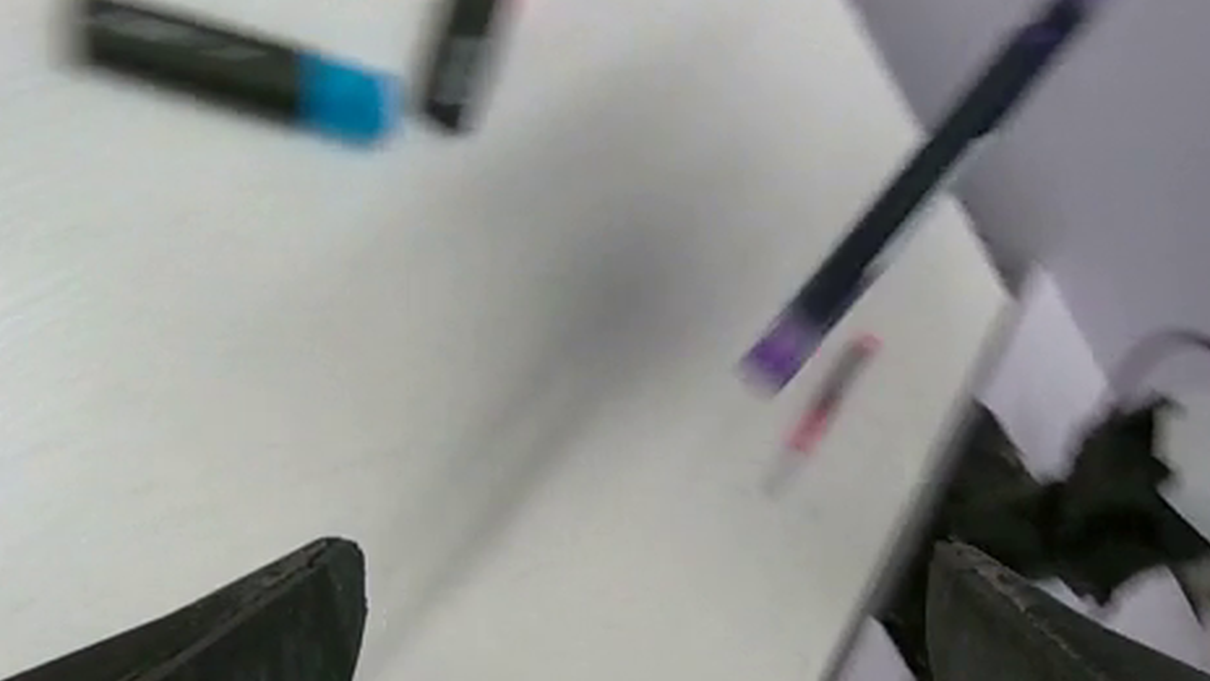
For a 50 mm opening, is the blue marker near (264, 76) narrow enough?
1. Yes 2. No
1
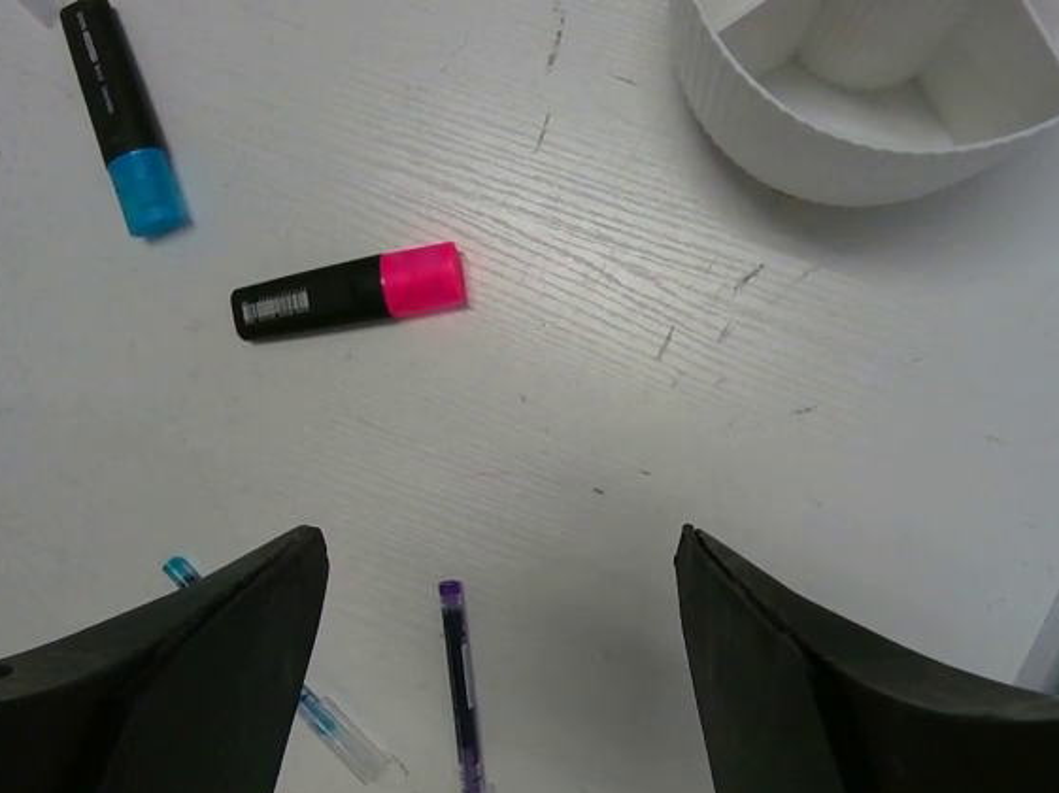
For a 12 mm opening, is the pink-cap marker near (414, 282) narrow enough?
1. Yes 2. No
2
